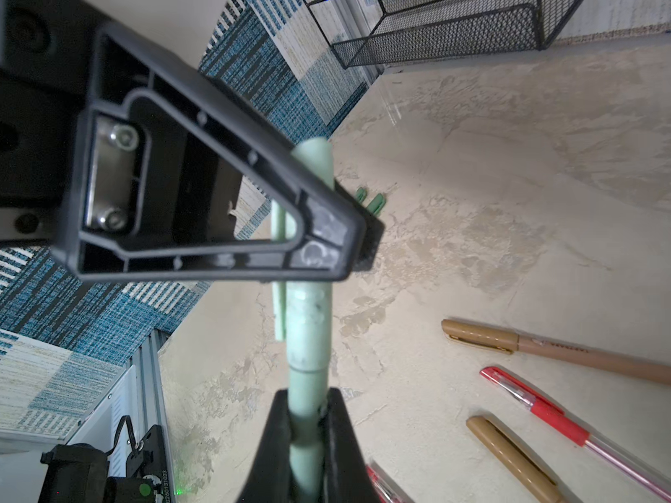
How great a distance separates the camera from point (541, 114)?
0.35 m

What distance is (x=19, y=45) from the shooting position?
5.4 centimetres

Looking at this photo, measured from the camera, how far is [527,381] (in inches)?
9.17

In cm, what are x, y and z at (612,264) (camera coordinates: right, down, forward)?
(21.4, 0.9, 24.4)

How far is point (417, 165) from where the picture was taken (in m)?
0.41

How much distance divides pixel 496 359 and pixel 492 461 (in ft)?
0.23

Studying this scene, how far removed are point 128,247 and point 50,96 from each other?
0.128ft

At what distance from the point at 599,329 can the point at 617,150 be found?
0.16 m

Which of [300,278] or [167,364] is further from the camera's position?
[167,364]

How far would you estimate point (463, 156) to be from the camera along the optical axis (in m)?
0.38

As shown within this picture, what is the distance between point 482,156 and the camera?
0.36 m

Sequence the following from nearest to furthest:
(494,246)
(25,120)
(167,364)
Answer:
(25,120) → (494,246) → (167,364)

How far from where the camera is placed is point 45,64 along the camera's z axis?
5.7cm

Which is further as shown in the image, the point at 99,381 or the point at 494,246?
the point at 99,381

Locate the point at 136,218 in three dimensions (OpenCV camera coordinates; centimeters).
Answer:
(-5.6, -0.9, 7.5)

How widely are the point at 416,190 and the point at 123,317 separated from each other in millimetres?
597

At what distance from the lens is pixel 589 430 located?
20.5 cm
